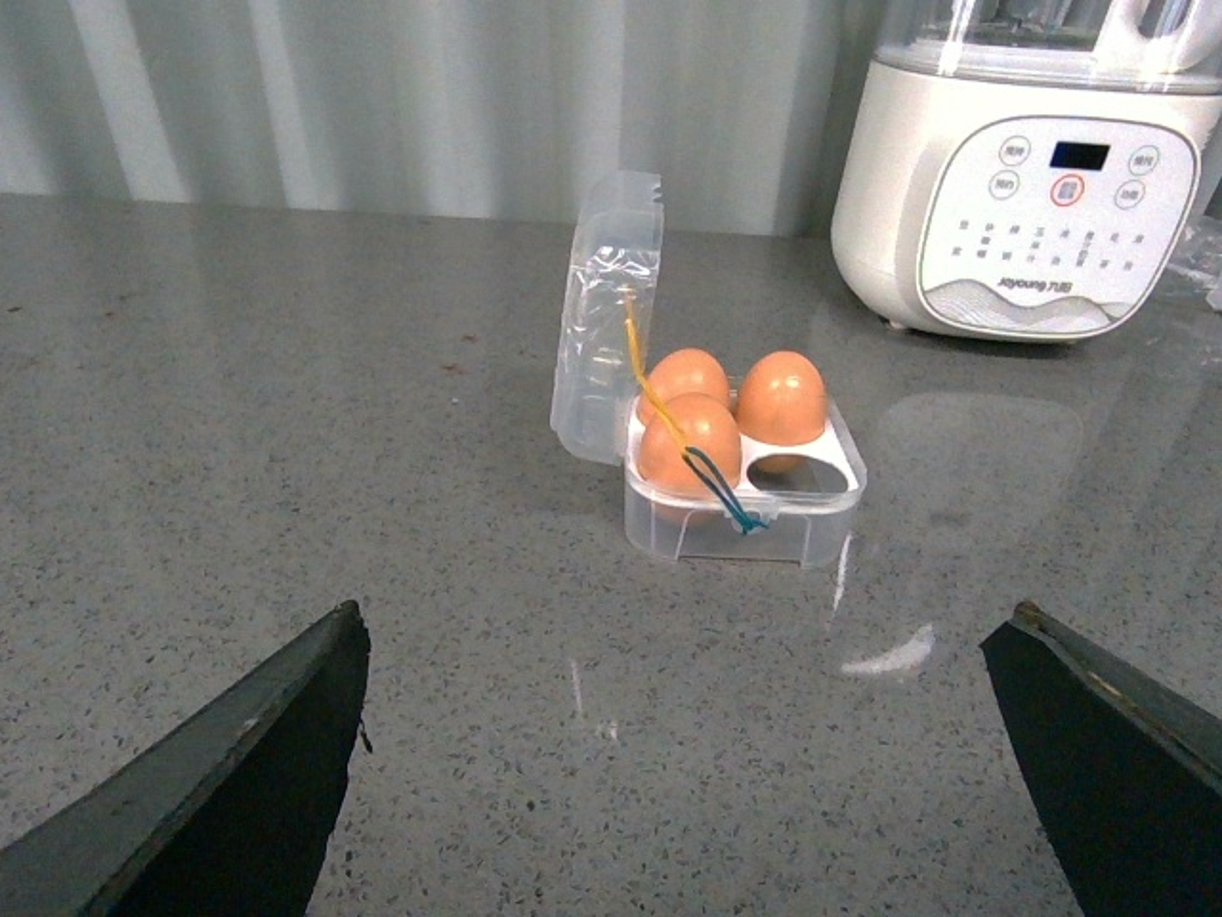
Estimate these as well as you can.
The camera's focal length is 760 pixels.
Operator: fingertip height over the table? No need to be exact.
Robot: ~13cm.
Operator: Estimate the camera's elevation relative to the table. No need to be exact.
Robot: ~20cm.
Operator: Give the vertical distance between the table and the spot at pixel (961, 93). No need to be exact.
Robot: ~16cm.
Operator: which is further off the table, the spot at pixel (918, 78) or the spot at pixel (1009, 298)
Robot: The spot at pixel (918, 78).
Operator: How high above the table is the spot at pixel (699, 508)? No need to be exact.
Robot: ~3cm.
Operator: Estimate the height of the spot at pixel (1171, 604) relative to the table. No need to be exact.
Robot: ~0cm.
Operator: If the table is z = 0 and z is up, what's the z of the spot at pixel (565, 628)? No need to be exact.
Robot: ~0cm.
